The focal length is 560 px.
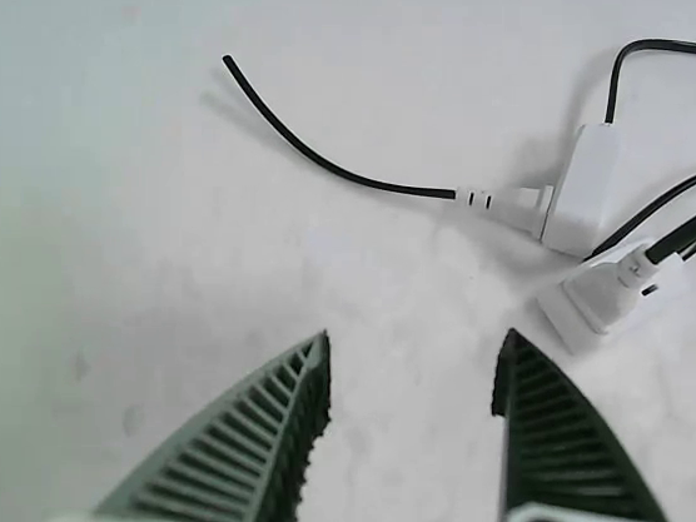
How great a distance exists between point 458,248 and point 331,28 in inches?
5.59

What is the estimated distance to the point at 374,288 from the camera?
22.9 cm

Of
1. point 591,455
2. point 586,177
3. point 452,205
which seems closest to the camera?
point 591,455

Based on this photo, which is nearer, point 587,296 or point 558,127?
point 587,296

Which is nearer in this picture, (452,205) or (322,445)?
(322,445)

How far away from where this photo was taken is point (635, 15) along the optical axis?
29.1 cm

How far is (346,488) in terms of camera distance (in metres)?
0.198

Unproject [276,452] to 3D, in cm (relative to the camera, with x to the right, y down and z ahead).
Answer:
(-1.2, 3.1, 9.4)

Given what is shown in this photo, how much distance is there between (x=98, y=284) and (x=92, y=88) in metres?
0.109

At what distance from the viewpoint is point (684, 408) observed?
8.05 inches

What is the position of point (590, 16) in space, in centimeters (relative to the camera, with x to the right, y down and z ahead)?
(12.7, -12.8, 29.1)

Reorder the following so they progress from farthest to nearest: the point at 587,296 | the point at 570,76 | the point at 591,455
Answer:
the point at 570,76 > the point at 587,296 > the point at 591,455

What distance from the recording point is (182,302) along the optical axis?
0.230 m

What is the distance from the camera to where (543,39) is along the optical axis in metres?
0.286

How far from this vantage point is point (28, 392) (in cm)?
21.7

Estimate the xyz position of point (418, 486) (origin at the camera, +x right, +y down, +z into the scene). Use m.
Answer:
(0.024, 0.078, 0.197)

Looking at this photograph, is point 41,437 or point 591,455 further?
point 41,437

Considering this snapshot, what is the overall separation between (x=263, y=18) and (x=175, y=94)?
0.214 ft

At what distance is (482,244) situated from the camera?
236 millimetres

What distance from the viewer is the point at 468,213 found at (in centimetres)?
24.3

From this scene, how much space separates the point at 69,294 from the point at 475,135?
0.189 metres

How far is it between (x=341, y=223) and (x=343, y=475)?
0.330ft
